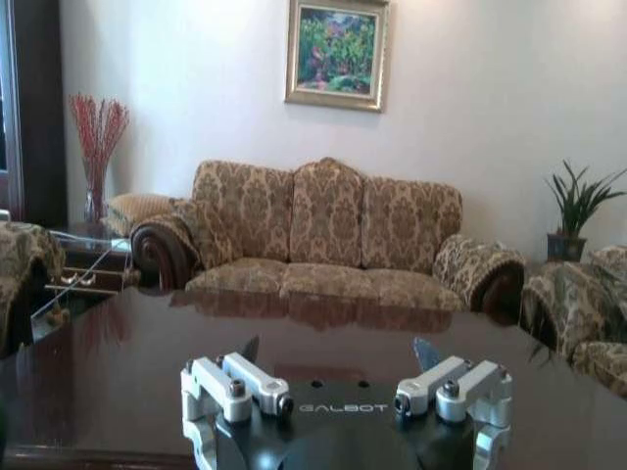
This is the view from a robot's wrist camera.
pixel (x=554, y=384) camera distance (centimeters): 95
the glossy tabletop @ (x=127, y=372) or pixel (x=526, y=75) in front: glossy tabletop @ (x=127, y=372)
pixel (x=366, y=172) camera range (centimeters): 268
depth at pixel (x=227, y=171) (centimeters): 237
